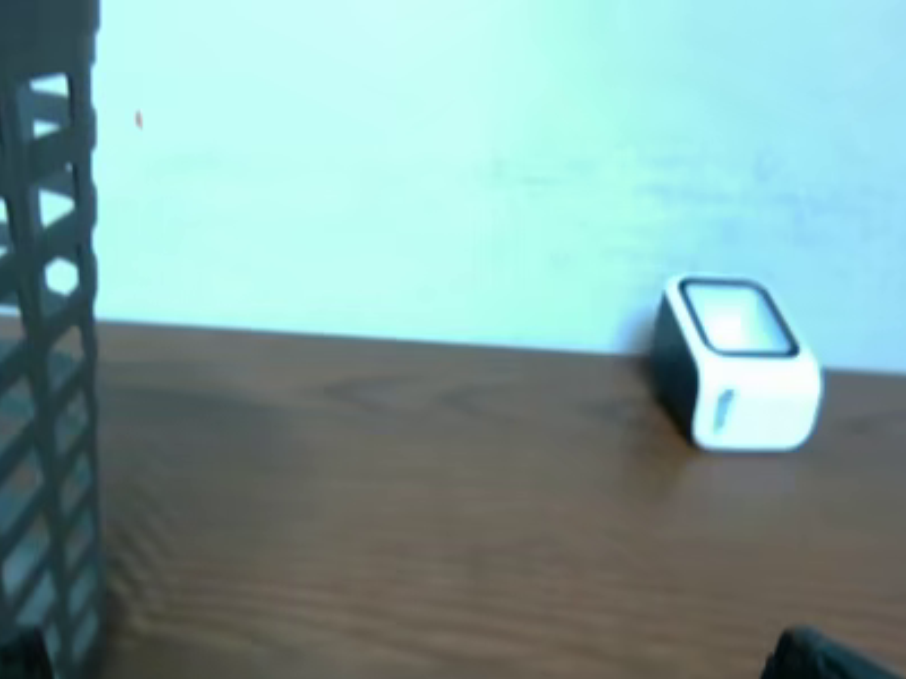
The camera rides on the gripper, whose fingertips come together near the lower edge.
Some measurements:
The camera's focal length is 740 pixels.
sideways offset of the small white box at (737, 370) from fingertips	21.6 centimeters to the right
the small white box at (737, 370) along-axis offset from the fingertips	36.9 centimeters
